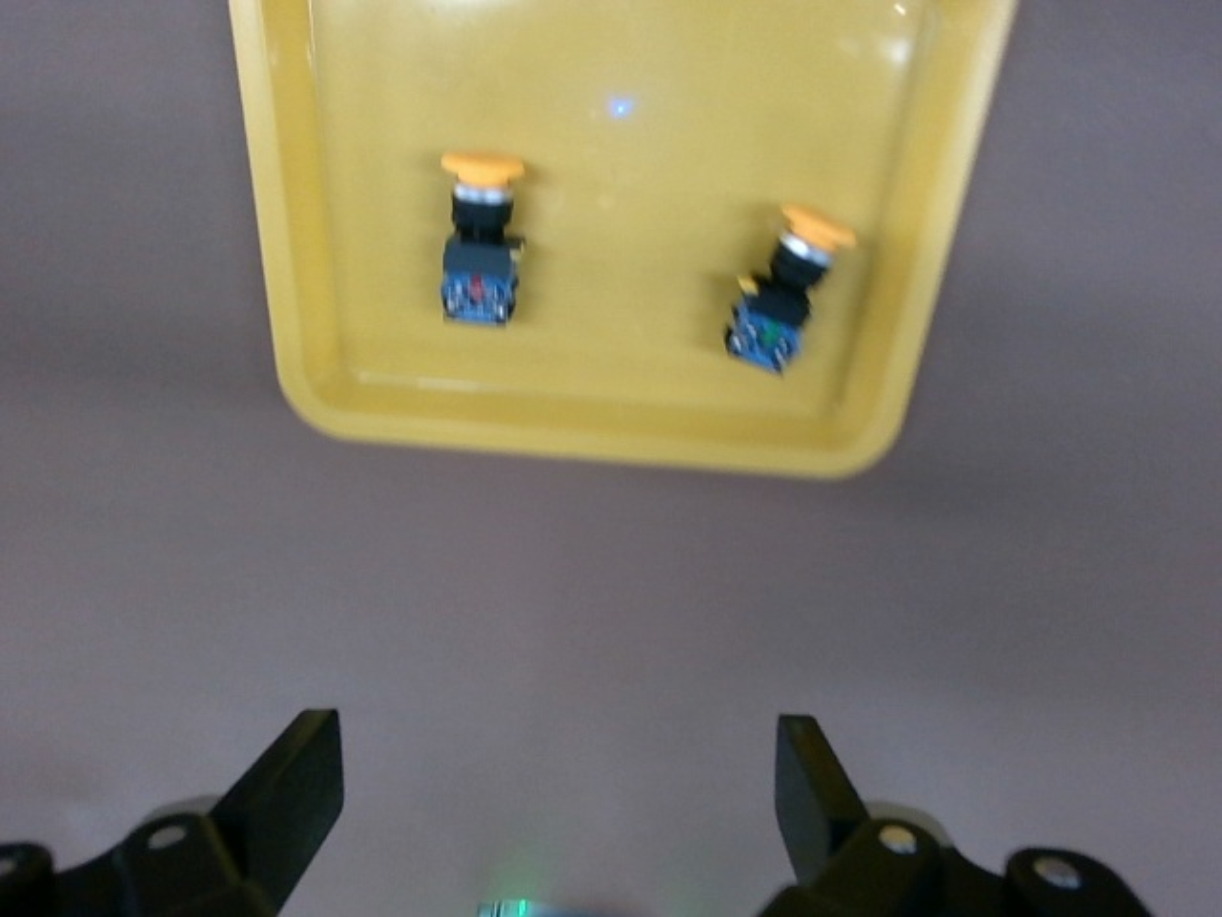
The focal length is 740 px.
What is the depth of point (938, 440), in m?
0.430
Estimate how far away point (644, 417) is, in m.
0.422
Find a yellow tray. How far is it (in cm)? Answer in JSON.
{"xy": [669, 123], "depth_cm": 35.9}
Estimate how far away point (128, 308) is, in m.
0.406
